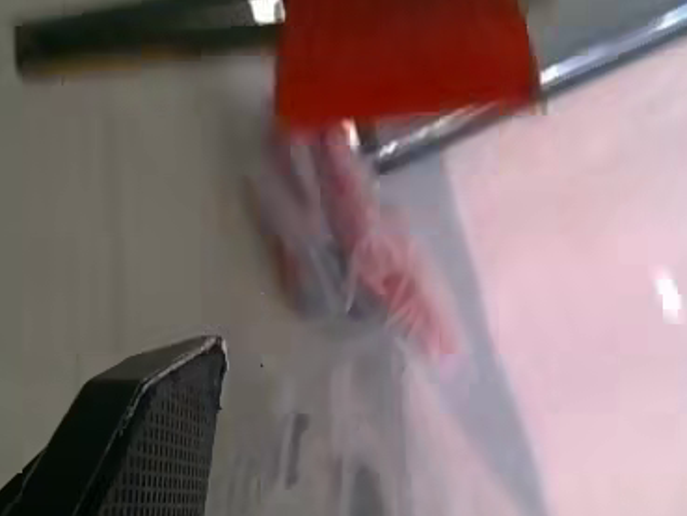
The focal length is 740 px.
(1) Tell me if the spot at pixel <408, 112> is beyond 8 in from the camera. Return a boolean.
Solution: False
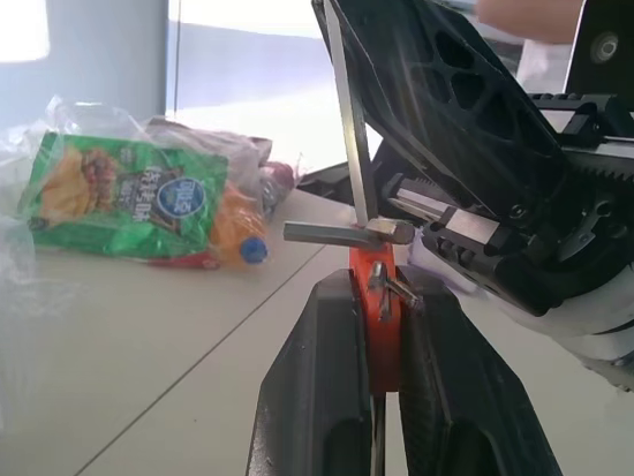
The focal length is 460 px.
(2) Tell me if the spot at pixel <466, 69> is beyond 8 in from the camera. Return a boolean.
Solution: False
